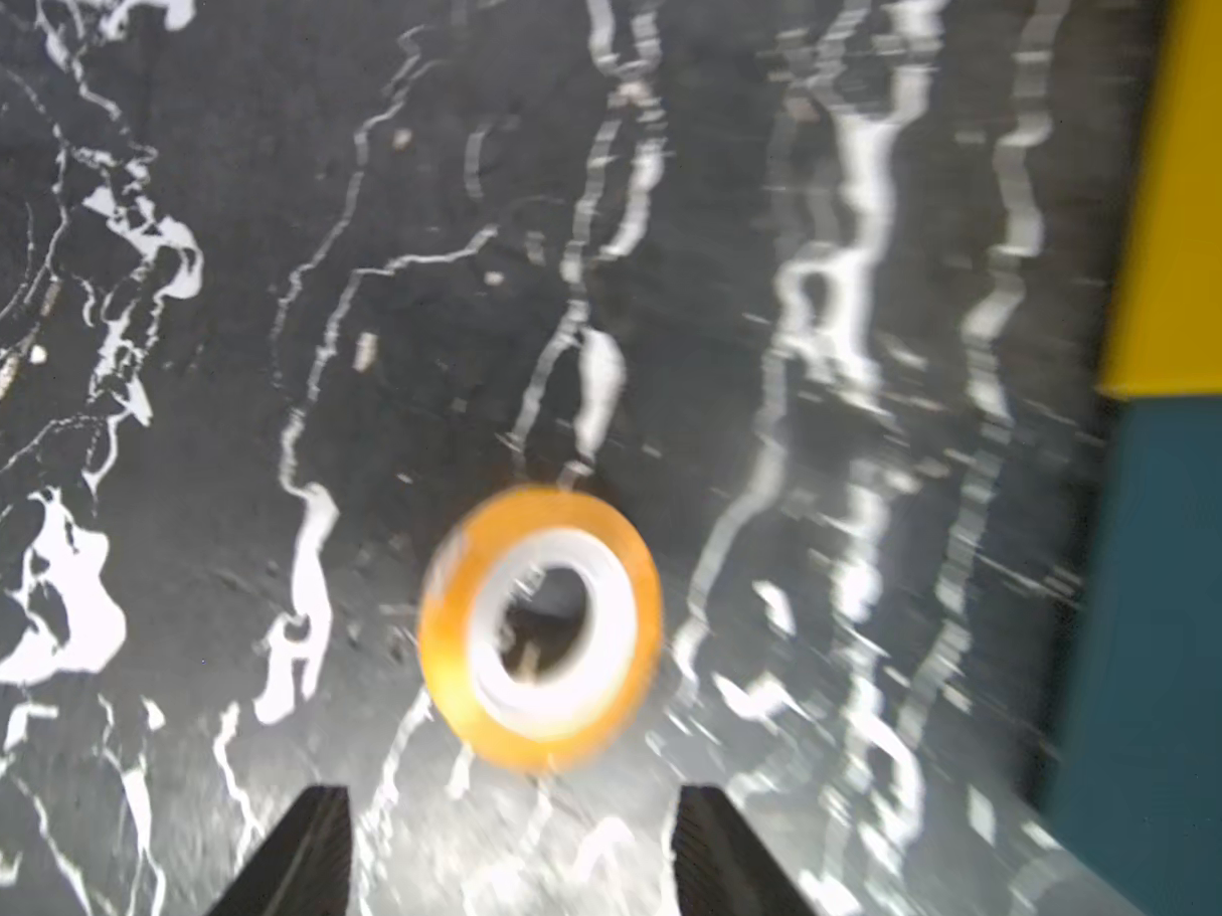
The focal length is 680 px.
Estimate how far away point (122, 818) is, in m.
0.15
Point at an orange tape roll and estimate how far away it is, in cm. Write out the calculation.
Position in the image: (530, 721)
Edges: (419, 614), (659, 645)
Span in pixels = sqrt((659 - 419)^2 + (645 - 614)^2) = 242 px
Real span: about 5.5 cm
Depth = focal length * real span / span in pixels = 680 * 5.5 / 242 = 15.5 cm
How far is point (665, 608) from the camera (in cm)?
15.7
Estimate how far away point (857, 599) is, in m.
0.16
